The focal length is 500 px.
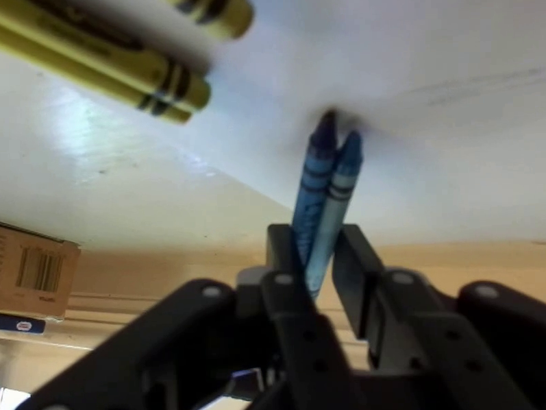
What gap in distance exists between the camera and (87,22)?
90 mm

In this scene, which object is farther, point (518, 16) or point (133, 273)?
point (133, 273)

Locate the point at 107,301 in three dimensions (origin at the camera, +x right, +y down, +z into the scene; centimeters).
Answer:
(-13.9, 8.1, 41.1)

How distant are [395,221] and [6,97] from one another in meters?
0.162

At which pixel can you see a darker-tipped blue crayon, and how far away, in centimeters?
[312, 193], 14.2 centimeters

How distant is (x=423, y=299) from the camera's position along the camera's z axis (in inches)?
4.77

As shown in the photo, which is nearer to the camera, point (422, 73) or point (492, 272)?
point (422, 73)

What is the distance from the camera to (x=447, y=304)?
12.9 cm

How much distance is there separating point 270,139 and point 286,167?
23 mm

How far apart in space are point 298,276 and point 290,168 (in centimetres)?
5.2

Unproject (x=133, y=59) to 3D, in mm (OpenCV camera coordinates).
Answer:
(-28, -29, 97)

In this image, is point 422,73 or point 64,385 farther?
point 422,73

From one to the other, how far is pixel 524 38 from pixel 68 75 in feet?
0.284

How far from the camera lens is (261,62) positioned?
4.24 inches

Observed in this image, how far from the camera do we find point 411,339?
102mm

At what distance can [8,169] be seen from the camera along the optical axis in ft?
0.628

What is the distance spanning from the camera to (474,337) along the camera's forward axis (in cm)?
10.0

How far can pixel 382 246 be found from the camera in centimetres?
27.4
